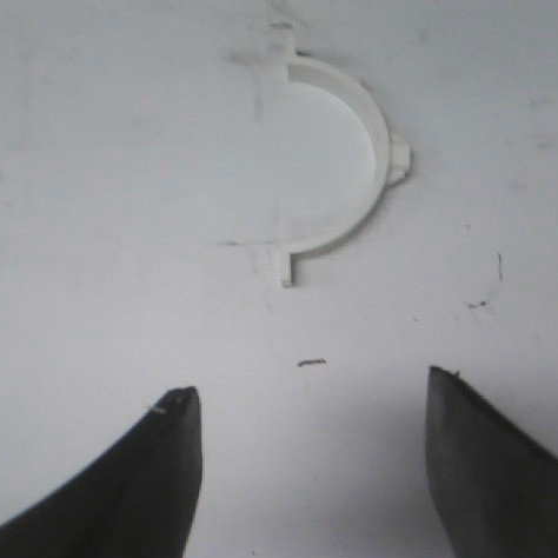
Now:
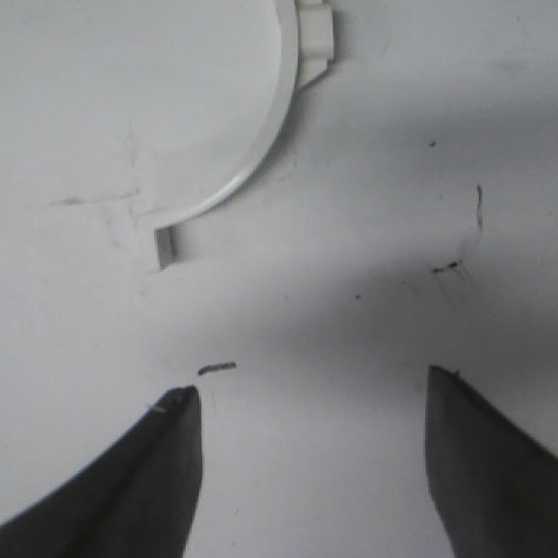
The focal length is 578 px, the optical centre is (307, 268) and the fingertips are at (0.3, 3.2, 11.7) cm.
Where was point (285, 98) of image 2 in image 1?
[377, 188]
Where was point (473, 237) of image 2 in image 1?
[497, 286]
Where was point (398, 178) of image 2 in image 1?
[445, 245]
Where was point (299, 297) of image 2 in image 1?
[374, 317]
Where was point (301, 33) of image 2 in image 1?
[391, 155]
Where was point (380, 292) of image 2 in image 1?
[431, 318]
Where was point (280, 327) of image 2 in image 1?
[359, 337]
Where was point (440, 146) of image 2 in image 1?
[474, 228]
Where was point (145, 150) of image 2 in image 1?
[282, 215]
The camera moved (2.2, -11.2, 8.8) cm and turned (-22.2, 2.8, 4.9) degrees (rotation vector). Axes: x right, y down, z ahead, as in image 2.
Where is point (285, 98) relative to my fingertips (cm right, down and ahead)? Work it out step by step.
Match in image 1: (377, 188)
Lens distortion: small
Corrected for the turn = (377, 188) rotated by (22.2, -2.8, -4.9) degrees = (338, -71)
Disparity in y = -71 - 98 = -169 px
Pixels from centre = -71 - 268 = -339 px
Depth = (focal length * move down - pixels from centre * move ahead) / disparity = (578 * (-11.2) - (-339) * 8.8) / (-169) = (-6473.6 - (-2983.2)) / (-169) = -3490.4 / (-169) = 20.7 cm
Right of the camera = (x - centre x) * depth / focal length = (285 - 307) * 20.7 / 578 = -0.8 cm
Down from the camera = (y - centre y) * depth / focal length = (98 - 268) * 20.7 / 578 = -6.1 cm
Offset = (right, down, depth) - fingertips = (-0.8, -6.1, 20.7) - (0.3, 3.2, 11.7) = (-1.1, -9.3, 9.0) cm
If I closed now, would that point be between the fingertips? no
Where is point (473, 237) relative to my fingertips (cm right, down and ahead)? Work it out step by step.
Match in image 1: (497, 286)
Lens distortion: small
Corrected for the turn = (497, 286) rotated by (22.2, -2.8, -4.9) degrees = (469, 38)
Disparity in y = 38 - 237 = -199 px
Pixels from centre = 38 - 268 = -230 px
Depth = (focal length * move down - pixels from centre * move ahead) / disparity = (578 * (-11.2) - (-230) * 8.8) / (-199) = (-6473.6 - (-2024)) / (-199) = -4449.6 / (-199) = 22.4 cm
Right of the camera = (x - centre x) * depth / focal length = (473 - 307) * 22.4 / 578 = 6.4 cm
Down from the camera = (y - centre y) * depth / focal length = (237 - 268) * 22.4 / 578 = -1.2 cm
Offset = (right, down, depth) - fingertips = (6.4, -1.2, 22.4) - (0.3, 3.2, 11.7) = (6.1, -4.4, 10.7) cm
If I closed now, would that point be between the fingertips? no
